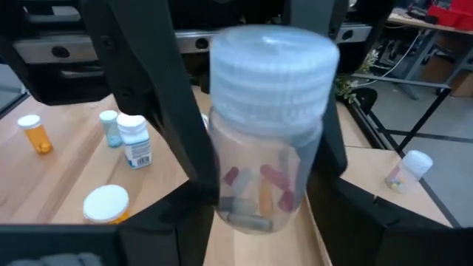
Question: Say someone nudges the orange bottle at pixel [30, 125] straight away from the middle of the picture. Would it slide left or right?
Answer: Left

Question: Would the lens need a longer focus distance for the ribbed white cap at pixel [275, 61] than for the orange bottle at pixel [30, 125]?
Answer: No

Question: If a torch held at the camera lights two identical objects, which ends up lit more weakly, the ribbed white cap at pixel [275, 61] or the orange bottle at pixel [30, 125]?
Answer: The orange bottle

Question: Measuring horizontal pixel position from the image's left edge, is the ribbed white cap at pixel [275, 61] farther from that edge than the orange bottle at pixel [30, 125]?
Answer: Yes

